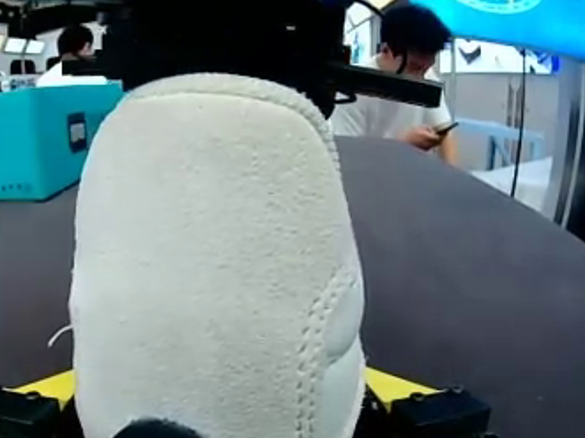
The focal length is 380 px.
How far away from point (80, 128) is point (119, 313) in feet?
1.629

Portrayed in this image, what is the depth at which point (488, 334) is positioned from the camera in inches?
7.67

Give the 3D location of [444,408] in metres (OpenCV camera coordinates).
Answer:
(0.036, 0.042, 0.072)

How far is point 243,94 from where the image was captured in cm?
6.3

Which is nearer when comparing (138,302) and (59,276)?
(138,302)

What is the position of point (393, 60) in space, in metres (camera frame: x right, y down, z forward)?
(0.351, -0.521, 1.141)

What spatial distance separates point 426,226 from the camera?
0.362 m

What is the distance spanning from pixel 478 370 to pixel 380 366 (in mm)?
54

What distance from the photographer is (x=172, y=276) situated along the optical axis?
0.059m

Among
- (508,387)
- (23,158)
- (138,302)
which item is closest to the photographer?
(138,302)

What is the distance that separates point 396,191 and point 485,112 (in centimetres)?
391.3

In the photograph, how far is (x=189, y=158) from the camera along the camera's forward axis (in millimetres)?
61

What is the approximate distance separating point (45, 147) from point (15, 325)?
28.7 cm

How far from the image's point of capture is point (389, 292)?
0.239 meters

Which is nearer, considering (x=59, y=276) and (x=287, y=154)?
(x=287, y=154)

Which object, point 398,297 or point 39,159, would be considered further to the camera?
point 39,159

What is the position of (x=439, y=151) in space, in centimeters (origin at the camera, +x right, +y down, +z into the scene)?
(54.9, -24.8, 129.6)

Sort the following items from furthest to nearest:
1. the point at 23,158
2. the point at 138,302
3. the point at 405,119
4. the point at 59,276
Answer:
the point at 405,119 > the point at 23,158 > the point at 59,276 > the point at 138,302

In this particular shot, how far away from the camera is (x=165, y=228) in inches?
2.36

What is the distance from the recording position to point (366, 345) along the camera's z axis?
0.608 ft

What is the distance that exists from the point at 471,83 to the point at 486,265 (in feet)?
14.204

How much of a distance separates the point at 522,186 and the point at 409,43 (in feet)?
3.698

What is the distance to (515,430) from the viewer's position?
0.410ft
